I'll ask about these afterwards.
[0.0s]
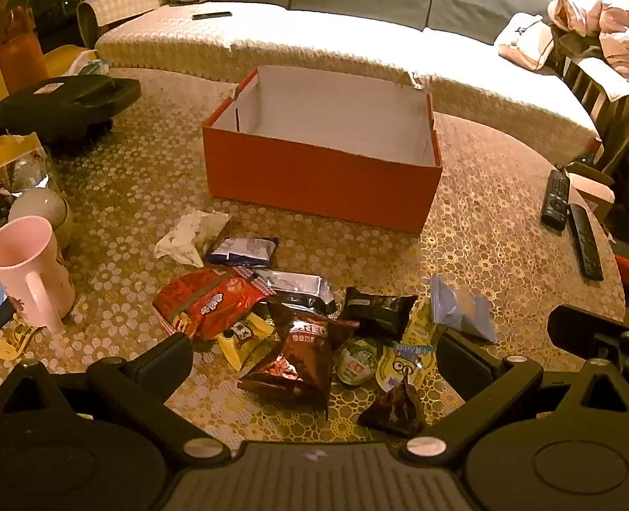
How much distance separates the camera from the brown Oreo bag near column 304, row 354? Roughly 305 millimetres
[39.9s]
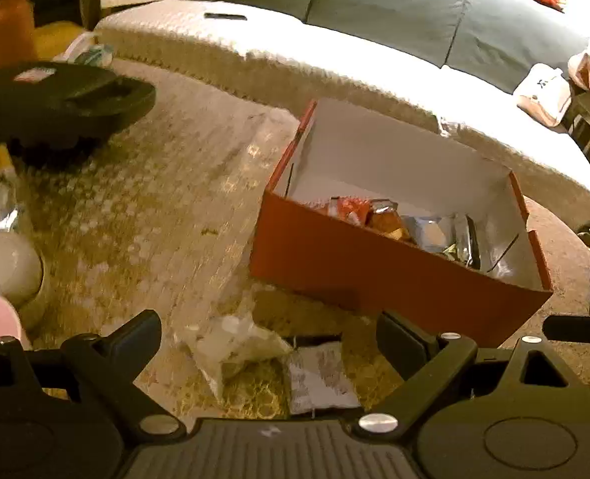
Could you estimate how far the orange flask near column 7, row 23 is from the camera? Roughly 381 millimetres
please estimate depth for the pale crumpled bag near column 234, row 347 Roughly 263 millimetres
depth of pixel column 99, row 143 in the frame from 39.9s Roughly 469 millimetres
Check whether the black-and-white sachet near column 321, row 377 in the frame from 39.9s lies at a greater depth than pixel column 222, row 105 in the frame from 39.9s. No
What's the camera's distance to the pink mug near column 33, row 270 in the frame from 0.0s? Roughly 288 millimetres
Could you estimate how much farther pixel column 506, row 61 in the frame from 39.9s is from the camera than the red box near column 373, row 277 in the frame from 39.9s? Roughly 950 millimetres
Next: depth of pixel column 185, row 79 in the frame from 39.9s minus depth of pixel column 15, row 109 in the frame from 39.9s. Roughly 331 millimetres
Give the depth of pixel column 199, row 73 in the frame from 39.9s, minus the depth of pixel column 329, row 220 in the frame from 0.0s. 645 millimetres
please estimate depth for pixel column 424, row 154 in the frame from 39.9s Roughly 451 millimetres
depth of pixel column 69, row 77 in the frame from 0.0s Roughly 531 millimetres
